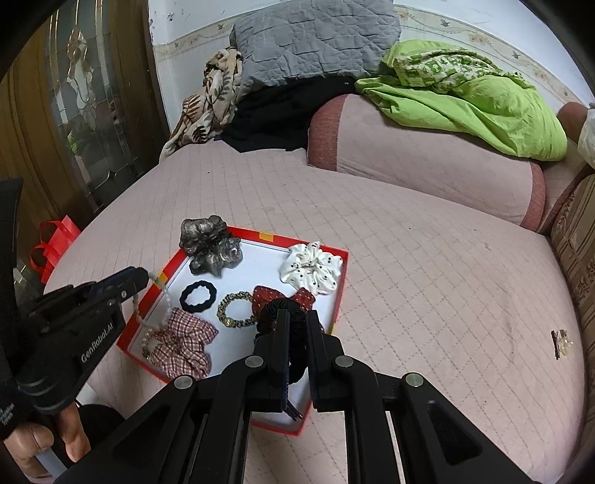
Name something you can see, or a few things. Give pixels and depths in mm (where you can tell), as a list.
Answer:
- gold bracelet (234, 309)
- black beaded bracelet (273, 308)
- bolster (427, 156): 483 mm
- black hair tie (199, 295)
- red-rimmed white tray (343, 283): 308 mm
- plaid scrunchie (182, 343): 234 mm

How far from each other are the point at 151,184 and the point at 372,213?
65.1cm

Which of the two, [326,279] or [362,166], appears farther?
[362,166]

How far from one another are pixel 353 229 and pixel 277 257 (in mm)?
156

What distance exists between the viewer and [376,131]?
510mm

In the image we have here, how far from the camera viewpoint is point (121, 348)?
226 millimetres

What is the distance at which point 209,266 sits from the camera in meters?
0.314

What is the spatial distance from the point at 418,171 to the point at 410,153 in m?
0.051

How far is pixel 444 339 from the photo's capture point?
26.1 cm

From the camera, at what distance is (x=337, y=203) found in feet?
1.565

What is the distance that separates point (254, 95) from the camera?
634 millimetres

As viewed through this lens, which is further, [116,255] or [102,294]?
[116,255]

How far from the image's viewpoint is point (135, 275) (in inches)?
6.09

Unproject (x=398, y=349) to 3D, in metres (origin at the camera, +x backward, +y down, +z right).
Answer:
(-0.261, 0.121, 0.137)

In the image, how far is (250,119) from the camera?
0.649m

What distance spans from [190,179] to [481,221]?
2.638ft

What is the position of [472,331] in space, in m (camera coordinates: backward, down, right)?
(-0.260, 0.116, 0.276)

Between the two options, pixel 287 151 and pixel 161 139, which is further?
pixel 161 139
